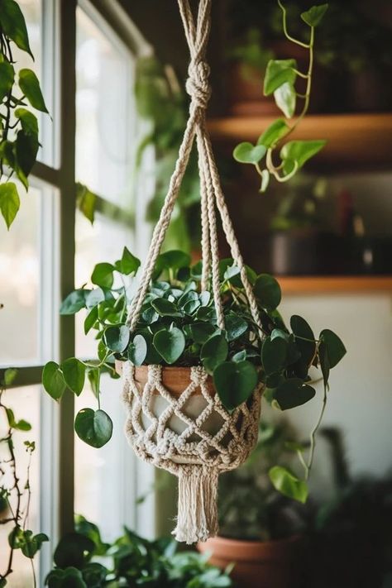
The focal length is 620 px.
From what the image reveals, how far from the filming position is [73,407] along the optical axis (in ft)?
3.71

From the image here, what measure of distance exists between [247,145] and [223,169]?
58 centimetres

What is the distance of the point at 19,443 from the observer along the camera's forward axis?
3.41 ft

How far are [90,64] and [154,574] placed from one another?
1.11 metres

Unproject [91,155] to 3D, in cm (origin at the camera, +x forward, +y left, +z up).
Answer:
(142, 24, 32)

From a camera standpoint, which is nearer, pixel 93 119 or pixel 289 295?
pixel 93 119

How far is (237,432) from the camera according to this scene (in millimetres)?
779

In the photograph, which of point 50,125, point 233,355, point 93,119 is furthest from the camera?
point 93,119

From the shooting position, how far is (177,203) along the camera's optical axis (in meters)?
1.52

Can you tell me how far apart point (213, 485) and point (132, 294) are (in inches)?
11.8

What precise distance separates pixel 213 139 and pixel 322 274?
45cm

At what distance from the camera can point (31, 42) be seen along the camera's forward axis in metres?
1.07

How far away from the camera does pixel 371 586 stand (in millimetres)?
1589

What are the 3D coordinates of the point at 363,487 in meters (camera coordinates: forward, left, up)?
(1.70, -0.46, -0.53)

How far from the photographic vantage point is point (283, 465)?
1.74m

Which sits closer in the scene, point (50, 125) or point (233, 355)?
point (233, 355)

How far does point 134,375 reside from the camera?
790mm

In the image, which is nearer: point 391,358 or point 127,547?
point 127,547

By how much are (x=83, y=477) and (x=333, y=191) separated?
1.10m

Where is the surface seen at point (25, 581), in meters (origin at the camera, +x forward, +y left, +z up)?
(1.02, 0.28, -0.47)

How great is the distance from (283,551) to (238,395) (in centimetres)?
89

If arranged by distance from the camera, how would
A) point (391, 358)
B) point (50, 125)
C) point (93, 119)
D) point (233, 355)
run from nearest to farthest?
point (233, 355), point (50, 125), point (93, 119), point (391, 358)

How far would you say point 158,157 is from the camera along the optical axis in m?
1.61
